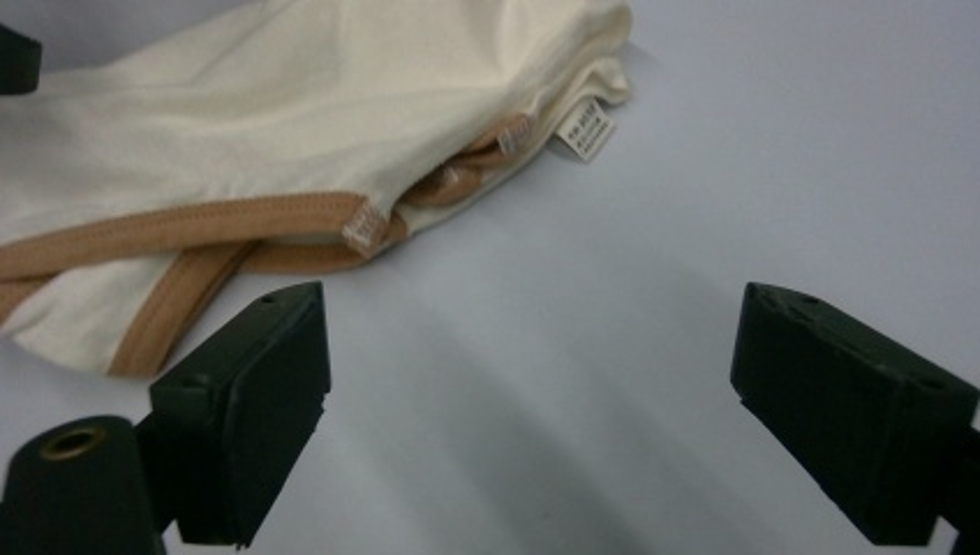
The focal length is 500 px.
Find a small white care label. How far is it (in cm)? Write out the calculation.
Location: (585, 128)
Opposite edges: (571, 112), (602, 143)
Size in pixels = √((602 − 571)² + (143 − 112)²) = 44 px
Real size ≈ 1.5 cm
Distance from the camera = focal length × real size ÷ size in pixels = 500 × 1.5 ÷ 44 = 17.0 cm
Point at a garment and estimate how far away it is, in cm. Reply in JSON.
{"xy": [287, 137], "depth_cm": 18.3}
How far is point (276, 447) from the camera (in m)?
0.074
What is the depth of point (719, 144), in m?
0.162
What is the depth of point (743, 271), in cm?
14.3
